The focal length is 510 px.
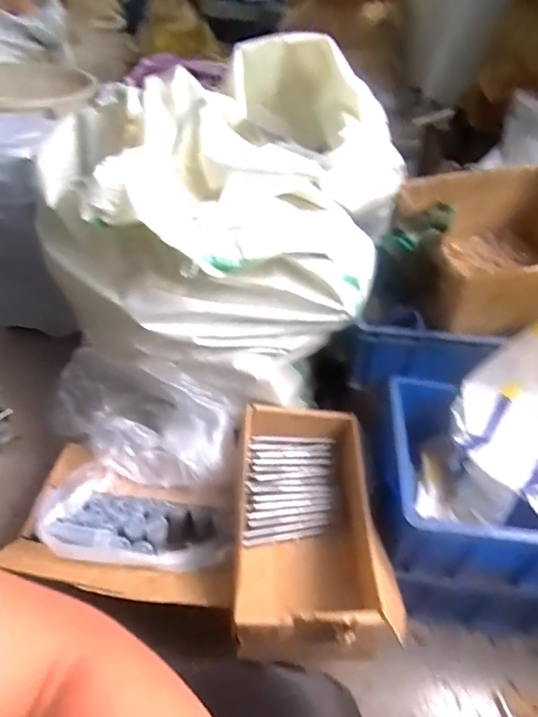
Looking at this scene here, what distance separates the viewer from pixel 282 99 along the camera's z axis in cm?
95.4

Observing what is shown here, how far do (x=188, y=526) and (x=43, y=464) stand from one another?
355mm

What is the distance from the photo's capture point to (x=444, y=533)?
0.683 metres

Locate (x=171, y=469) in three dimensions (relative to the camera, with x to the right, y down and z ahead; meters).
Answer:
(-0.168, 0.190, 0.872)

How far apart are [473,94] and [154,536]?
1430 millimetres

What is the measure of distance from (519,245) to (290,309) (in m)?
0.508

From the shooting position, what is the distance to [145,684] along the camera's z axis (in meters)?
0.275

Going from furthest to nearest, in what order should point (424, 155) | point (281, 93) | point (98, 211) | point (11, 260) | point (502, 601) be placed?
point (424, 155) > point (11, 260) > point (281, 93) > point (502, 601) > point (98, 211)

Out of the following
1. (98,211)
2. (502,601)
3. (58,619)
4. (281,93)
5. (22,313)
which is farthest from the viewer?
(22,313)

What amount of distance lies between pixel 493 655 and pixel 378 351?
1.702 feet

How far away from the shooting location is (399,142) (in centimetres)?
131.5

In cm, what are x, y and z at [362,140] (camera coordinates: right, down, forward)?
(15.2, -35.5, 83.4)

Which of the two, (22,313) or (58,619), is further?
(22,313)

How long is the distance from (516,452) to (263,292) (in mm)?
516

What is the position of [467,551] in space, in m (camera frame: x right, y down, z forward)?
(0.270, 0.262, 0.696)

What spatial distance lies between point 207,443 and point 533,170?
749mm

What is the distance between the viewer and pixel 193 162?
0.716m

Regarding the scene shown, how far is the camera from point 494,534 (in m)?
0.674

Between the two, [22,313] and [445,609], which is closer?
[445,609]

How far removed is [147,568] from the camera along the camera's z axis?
2.392 feet

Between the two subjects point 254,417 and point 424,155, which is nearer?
point 254,417

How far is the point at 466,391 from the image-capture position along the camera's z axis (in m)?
0.838

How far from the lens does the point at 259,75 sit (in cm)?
86.9
